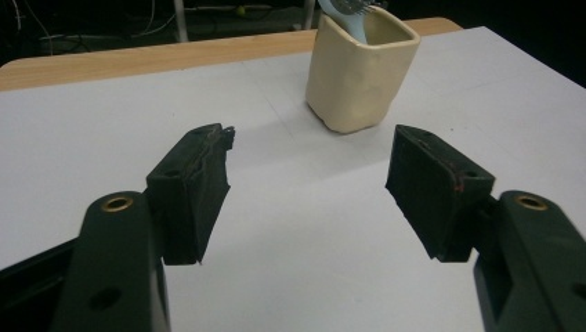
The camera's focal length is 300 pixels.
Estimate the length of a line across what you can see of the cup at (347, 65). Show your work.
Real size ≈ 9.6 cm
Endpoints: (314, 50), (398, 88)
Size in pixels = √((398 - 314)² + (88 - 50)²) = 92 px
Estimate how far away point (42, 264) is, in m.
0.064
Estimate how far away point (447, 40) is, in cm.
54.6
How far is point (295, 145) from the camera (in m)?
0.321
